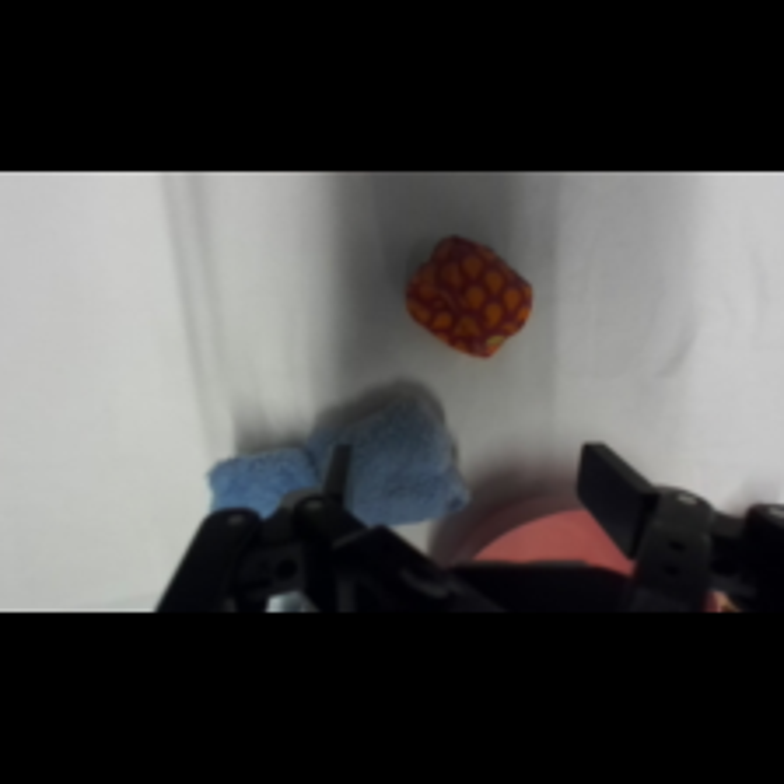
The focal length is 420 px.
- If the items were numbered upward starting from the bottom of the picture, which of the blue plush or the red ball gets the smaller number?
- the blue plush
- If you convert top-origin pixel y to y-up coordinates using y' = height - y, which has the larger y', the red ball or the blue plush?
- the red ball
